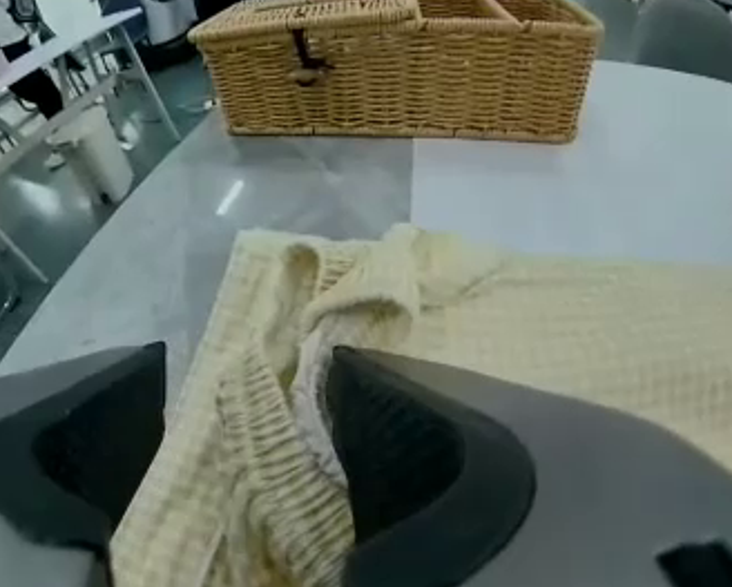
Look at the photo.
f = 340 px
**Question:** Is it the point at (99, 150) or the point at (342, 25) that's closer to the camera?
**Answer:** point at (342, 25)

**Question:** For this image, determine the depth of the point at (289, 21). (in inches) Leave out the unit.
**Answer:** 6.9

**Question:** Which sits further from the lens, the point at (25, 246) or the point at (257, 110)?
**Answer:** point at (25, 246)

